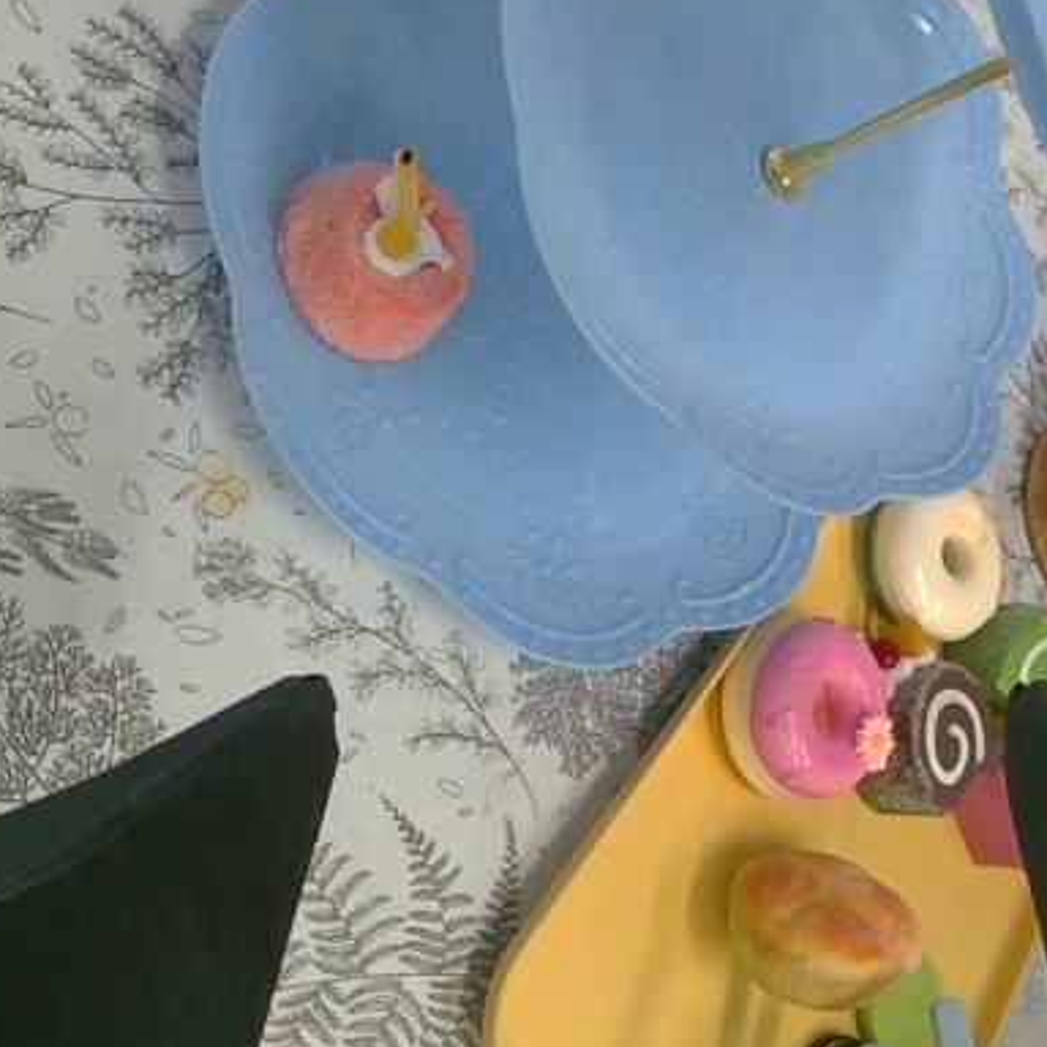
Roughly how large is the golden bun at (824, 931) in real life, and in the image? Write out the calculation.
Real span ≈ 6.3 cm
Edge pixels: (729, 931), (920, 931)
Span in pixels = 920 - 729 = 191 px
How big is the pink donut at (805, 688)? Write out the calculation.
Real span ≈ 6.3 cm
Edge pixels: (808, 617), (808, 797)
Span in pixels = 797 - 617 = 180 px
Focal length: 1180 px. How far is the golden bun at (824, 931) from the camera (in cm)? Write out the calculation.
Distance from the camera = focal length · real span / span in pixels = 1180 · 6.3 / 191 = 38.9 cm
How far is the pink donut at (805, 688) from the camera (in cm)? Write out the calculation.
Distance from the camera = focal length · real span / span in pixels = 1180 · 6.3 / 180 = 41.3 cm
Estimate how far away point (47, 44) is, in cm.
29.8
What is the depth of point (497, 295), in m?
0.38
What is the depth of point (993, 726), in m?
0.49
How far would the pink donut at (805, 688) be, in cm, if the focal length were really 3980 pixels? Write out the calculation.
Distance from the camera = focal length · real span / span in pixels = 3980 · 6.3 / 180 = 139.3 cm
